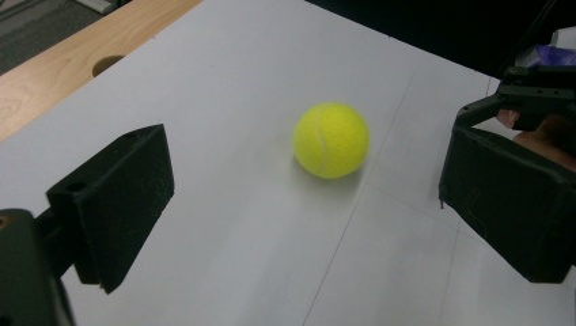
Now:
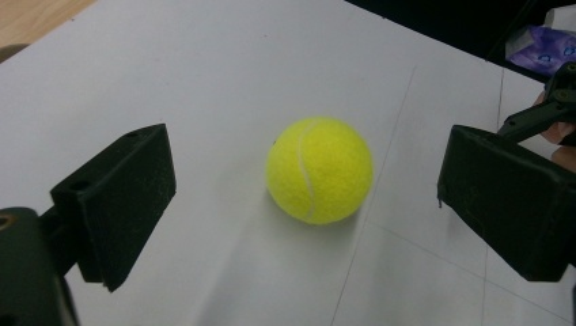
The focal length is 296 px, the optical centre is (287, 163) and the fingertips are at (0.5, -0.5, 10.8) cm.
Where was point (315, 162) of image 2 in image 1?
[327, 128]
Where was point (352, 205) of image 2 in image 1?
[353, 162]
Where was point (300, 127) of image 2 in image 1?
[317, 107]
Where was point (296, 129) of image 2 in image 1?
[315, 108]
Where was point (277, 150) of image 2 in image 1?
[301, 122]
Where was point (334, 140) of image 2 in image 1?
[341, 115]
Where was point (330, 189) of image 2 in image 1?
[337, 147]
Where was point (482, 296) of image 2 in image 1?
[454, 243]
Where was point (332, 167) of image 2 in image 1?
[338, 132]
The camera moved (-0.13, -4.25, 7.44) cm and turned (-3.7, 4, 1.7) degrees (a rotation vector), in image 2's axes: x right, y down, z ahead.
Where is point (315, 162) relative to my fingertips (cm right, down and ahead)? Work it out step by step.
Same point in image 1: (327, 128)
Lens distortion: small
Without the rotation = (327, 128) rotated by (3.7, -4, -1.7) degrees = (305, 108)
Disparity in y = 108 - 162 = -54 px
Pixels from centre = 108 - 163 = -55 px
Depth = (focal length × move down - pixels from centre × move ahead) / disparity = (296 × (-4.25) - (-55) × 7.44) / (-54) = (-1258 - (-409.2)) / (-54) = -848.8 / (-54) = 15.7 cm
Right of the camera = (x - centre x) × depth / focal length = (315 - 287) × 15.7 / 296 = 1.5 cm
Down from the camera = (y - centre y) × depth / focal length = (162 - 163) × 15.7 / 296 = -0.1 cm
From the fingertips = (right, down, depth) - fingertips = (1.5, -0.1, 15.7) - (0.5, -0.5, 10.8) = (1.0, 0.4, 4.9) cm
Between the fingers? no
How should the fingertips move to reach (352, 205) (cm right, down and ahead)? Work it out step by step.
Same point in image 1: (353, 162)
Lens distortion: small
Without the rotation = (353, 162) rotated by (3.7, -4, -1.7) degrees = (331, 141)
Disparity in y = 141 - 205 = -64 px
Pixels from centre = 141 - 163 = -22 px
Depth = (focal length × move down - pixels from centre × move ahead) / disparity = (296 × (-4.25) - (-22) × 7.44) / (-64) = (-1258 - (-163.68)) / (-64) = -1094.32 / (-64) = 17.1 cm
Right of the camera = (x - centre x) × depth / focal length = (352 - 287) × 17.1 / 296 = 3.8 cm
Down from the camera = (y - centre y) × depth / focal length = (205 - 163) × 17.1 / 296 = 2.4 cm
From the fingertips = (right, down, depth) - fingertips = (3.8, 2.4, 17.1) - (0.5, -0.5, 10.8) = (3.3, 2.9, 6.3) cm
Between the fingers? no
